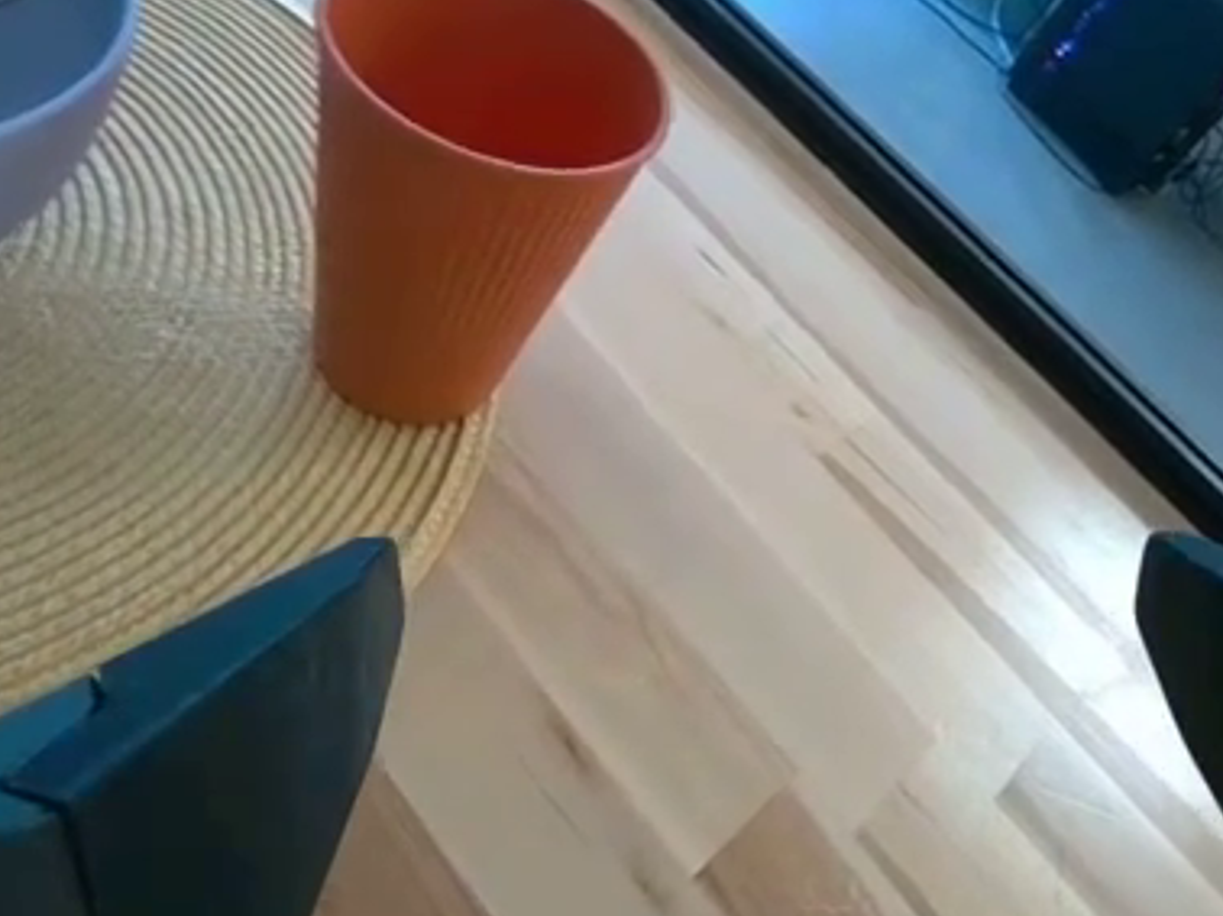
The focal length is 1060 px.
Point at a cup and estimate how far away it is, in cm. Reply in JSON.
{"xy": [470, 182], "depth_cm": 21.6}
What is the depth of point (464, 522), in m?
0.283
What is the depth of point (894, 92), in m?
2.591
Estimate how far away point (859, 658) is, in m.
0.312
